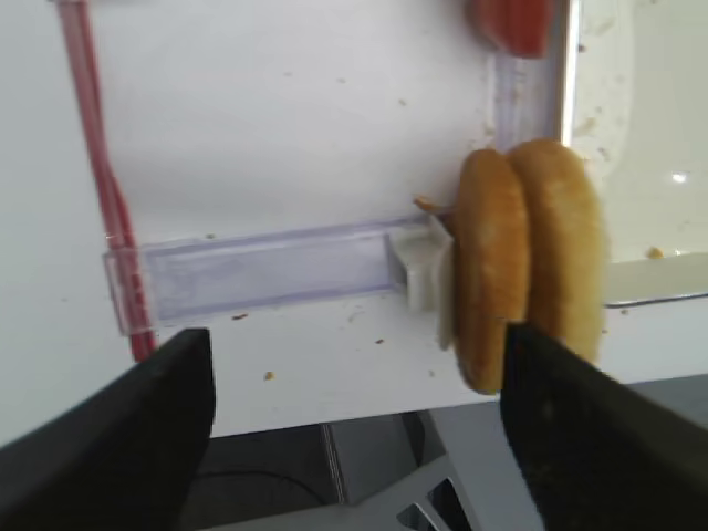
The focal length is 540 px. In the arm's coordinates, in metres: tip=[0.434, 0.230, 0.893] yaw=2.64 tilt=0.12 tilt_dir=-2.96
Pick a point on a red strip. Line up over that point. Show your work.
Red strip: at (122, 231)
Spot straight below the gripper: (328, 221)
Error right in the picture ~ -0.088 m
Error up in the picture ~ -0.002 m
Picture right, in the arm's axes = (cos(yaw), sin(yaw)) = (cos(2.64), sin(2.64)) = (-0.877, 0.481)
Picture up, in the arm's axes = (-sin(yaw), cos(yaw)) = (-0.481, -0.877)
Move = error right * picture right + error up * picture up = -0.088 * (-0.877, 0.481) + (-0.002) * (-0.481, -0.877) = (0.078, -0.041) m
New position = tip + move = (0.434, 0.230) + (0.078, -0.041) = (0.512, 0.189) m
Length of the move = sqrt(0.078**2 + (-0.041)**2) = 0.088 m
Lined up already (within 0.02 m)? 0.088 >= 0.02, so no
